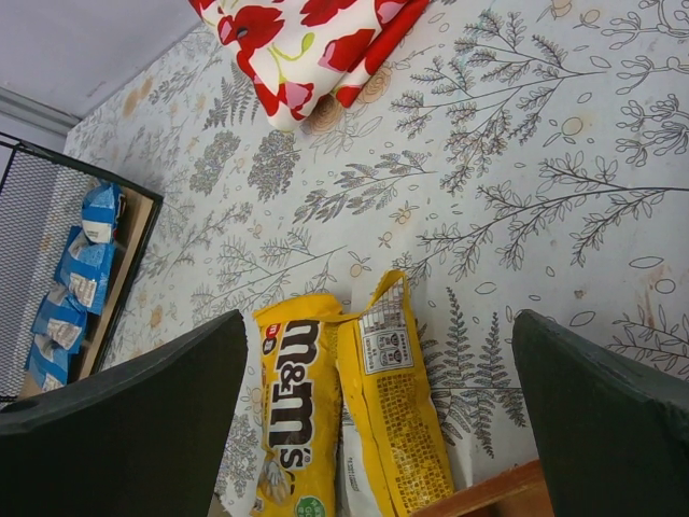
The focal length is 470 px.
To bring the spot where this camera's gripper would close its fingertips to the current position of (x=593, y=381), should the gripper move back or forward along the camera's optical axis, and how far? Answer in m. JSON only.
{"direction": "back", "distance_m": 0.061}

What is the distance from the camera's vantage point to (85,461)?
0.072 meters

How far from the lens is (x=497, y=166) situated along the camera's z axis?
0.221 metres

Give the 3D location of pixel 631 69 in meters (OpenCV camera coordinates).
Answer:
(0.122, -0.080, 0.188)

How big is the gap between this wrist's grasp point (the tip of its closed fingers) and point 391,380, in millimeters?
64

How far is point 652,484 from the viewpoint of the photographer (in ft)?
0.223

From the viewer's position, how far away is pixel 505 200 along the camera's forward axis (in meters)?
0.214

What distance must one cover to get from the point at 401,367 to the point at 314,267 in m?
0.108

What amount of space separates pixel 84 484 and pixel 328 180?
9.85 inches

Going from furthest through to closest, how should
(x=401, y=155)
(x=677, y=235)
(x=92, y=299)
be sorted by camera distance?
(x=92, y=299) → (x=401, y=155) → (x=677, y=235)

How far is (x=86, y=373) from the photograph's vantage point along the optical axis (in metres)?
0.467

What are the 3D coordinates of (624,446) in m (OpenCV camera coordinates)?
(0.049, 0.033, 0.076)

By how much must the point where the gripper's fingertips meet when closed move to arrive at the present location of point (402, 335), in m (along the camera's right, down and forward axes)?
(0.015, 0.015, 0.061)

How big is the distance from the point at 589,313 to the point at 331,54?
209 mm

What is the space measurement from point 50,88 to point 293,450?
728 mm

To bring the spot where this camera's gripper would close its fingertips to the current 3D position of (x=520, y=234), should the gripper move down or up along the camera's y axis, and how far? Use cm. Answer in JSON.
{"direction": "up", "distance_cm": 3.1}

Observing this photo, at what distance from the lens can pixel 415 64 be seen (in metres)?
0.277

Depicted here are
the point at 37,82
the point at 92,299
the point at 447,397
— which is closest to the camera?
the point at 447,397

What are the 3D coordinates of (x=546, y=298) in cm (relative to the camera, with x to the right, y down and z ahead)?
(8.6, 1.7, 19.0)

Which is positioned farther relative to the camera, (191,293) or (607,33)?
(191,293)

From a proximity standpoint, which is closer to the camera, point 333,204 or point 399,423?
point 399,423

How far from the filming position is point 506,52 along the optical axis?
0.234 m

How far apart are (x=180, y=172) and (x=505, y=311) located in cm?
35.8

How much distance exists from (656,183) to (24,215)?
32.17 inches

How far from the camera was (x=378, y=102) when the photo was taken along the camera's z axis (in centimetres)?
29.1

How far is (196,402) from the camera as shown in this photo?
0.367ft

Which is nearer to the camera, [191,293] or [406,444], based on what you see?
[406,444]
